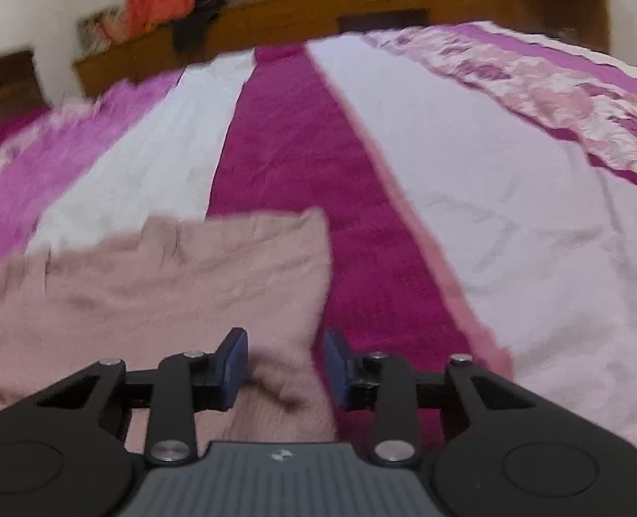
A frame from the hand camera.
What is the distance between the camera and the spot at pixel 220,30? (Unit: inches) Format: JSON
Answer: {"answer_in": 78.9}
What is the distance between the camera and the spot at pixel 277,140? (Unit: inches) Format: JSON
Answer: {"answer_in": 19.0}
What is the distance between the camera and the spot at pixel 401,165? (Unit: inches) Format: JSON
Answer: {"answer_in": 14.6}
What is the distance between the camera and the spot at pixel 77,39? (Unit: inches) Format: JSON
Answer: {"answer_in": 80.1}
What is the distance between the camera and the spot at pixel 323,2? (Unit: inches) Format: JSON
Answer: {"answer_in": 77.3}
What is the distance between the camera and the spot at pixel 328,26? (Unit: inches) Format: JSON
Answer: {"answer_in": 80.4}
